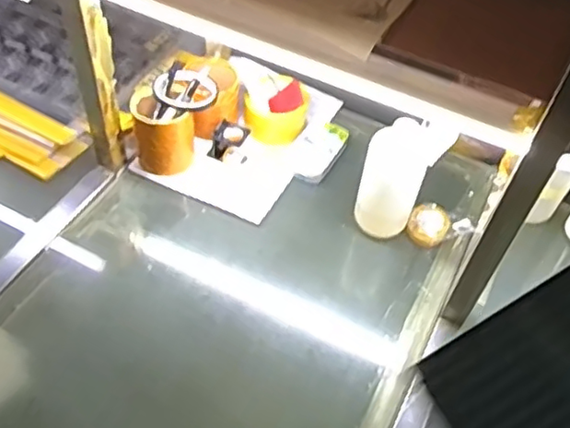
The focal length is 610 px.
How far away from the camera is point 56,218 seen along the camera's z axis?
2.652 ft

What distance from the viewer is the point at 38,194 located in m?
0.837

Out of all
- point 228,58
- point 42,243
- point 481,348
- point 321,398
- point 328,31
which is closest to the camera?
point 481,348

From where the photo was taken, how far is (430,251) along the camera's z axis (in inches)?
32.23

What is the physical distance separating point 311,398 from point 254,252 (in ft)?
0.709

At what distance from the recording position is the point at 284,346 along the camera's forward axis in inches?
27.82

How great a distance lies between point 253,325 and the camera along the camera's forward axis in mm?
720

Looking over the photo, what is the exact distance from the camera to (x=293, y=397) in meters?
0.674

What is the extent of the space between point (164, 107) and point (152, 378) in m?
0.371

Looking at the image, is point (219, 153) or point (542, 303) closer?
point (542, 303)

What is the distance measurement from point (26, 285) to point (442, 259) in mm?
530

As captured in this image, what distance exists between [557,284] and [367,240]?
1.284 feet

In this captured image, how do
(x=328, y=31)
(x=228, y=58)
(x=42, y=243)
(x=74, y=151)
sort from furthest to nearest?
1. (x=228, y=58)
2. (x=74, y=151)
3. (x=42, y=243)
4. (x=328, y=31)

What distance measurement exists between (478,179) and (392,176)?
0.749ft

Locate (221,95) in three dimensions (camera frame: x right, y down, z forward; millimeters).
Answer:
(-89, -166, 854)

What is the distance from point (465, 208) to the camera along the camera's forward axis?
2.791ft

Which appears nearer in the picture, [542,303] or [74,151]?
[542,303]

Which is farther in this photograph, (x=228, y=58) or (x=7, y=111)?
(x=228, y=58)

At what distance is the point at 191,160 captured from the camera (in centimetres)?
87.6

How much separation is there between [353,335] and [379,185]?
0.615 ft

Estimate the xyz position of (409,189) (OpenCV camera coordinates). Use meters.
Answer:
(0.157, -0.031, 0.765)

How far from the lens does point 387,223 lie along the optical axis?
78.3cm

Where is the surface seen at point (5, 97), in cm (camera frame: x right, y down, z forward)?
(-43.1, -18.0, 93.8)
